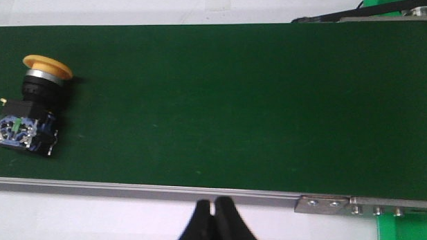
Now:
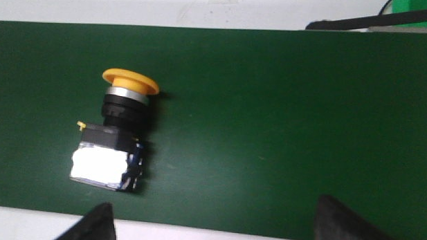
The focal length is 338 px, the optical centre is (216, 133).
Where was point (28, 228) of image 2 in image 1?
[47, 211]
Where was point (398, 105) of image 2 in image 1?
[369, 80]
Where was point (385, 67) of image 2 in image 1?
[357, 49]
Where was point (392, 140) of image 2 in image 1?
[365, 108]
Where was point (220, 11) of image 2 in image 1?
[215, 17]
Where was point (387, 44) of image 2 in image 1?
[358, 31]
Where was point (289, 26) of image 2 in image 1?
hidden
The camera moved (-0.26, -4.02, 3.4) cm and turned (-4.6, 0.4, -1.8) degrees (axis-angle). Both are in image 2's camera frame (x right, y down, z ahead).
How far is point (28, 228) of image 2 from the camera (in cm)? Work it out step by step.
Match in image 1: (47, 211)
Lens distortion: small
Without the rotation = (47, 211) rotated by (4.6, -0.4, 1.8) degrees = (45, 178)
Shift in y = 178 - 228 = -50 px
Pixels from centre = 178 - 133 = 45 px
Depth = (focal length * move down - pixels from centre * move ahead) / shift = (338 * (-4.02) - 45 * 3.4) / (-50) = (-1358.76 - 153) / (-50) = -1511.76 / (-50) = 30.2 cm
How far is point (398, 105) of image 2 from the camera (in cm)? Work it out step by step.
Match in image 1: (369, 80)
Lens distortion: small
Without the rotation = (369, 80) rotated by (4.6, -0.4, 1.8) degrees = (371, 57)
Shift in y = 57 - 105 = -48 px
Pixels from centre = 57 - 133 = -76 px
Depth = (focal length * move down - pixels from centre * move ahead) / shift = (338 * (-4.02) - (-76) * 3.4) / (-48) = (-1358.76 - (-258.4)) / (-48) = -1100.36 / (-48) = 22.9 cm
